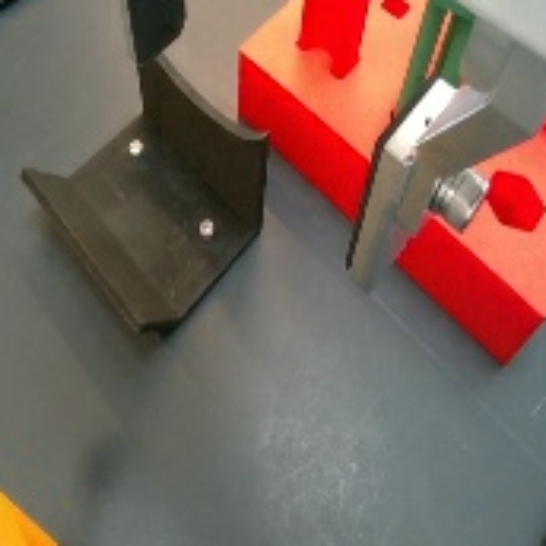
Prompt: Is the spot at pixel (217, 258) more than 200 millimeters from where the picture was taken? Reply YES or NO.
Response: YES

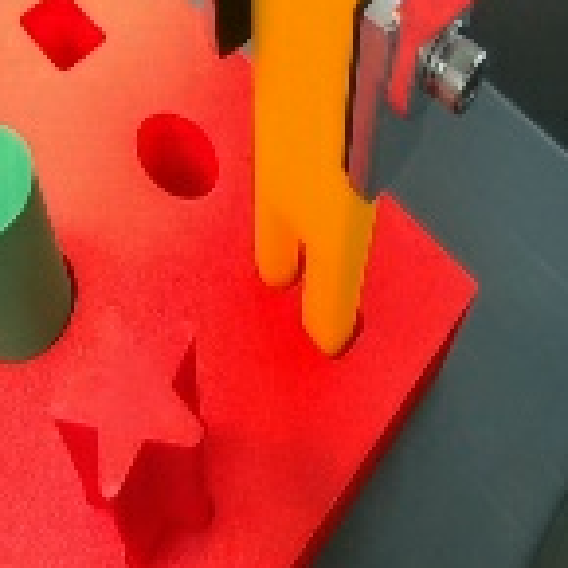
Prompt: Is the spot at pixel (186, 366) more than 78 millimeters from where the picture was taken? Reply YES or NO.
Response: YES

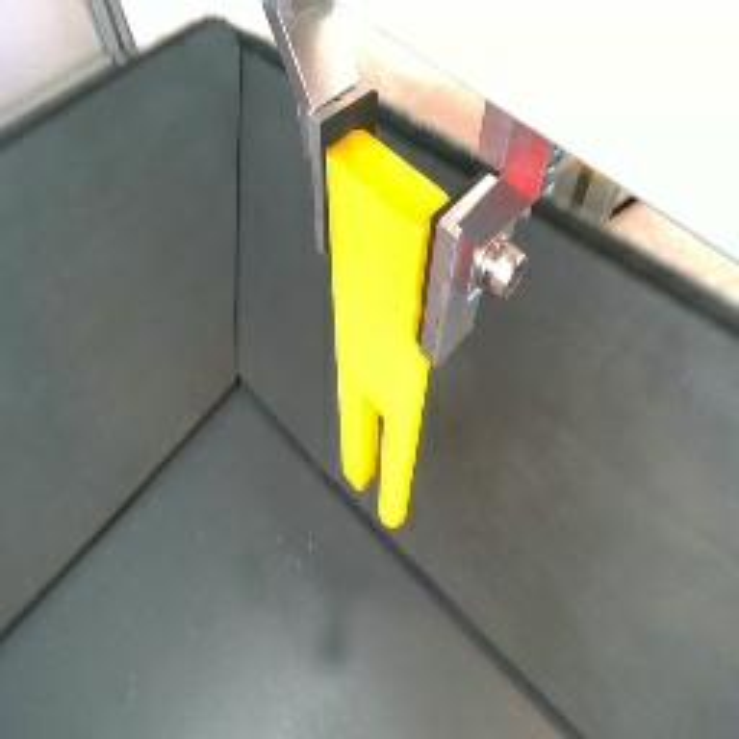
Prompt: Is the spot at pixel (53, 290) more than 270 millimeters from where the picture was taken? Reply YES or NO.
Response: YES

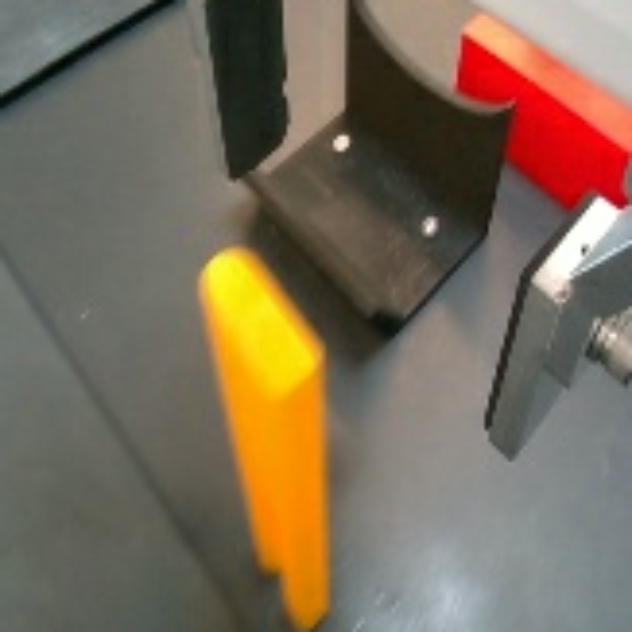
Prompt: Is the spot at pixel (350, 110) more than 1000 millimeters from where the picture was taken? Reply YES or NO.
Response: NO

